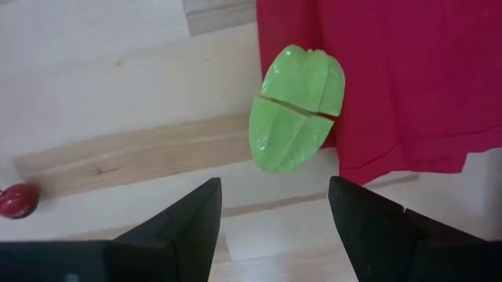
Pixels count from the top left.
Counting everything to the gripper's left as seen by the camera, is the cherry seen at (16, 200) one of the things counted?
(A) yes
(B) no
Answer: A
Relative to the cherry seen at (16, 200), is steering to the right a move away from or toward it?
(A) toward
(B) away from
Answer: B
Is there more horizontal room between the red cloth seen at (392, 78) and the left edge of the photo than between it and the right edge?
(A) yes
(B) no
Answer: A
If you pull the red cloth seen at (392, 78) toward the centre of the photo, on which side of it are you, right or left?
(A) right
(B) left
Answer: B
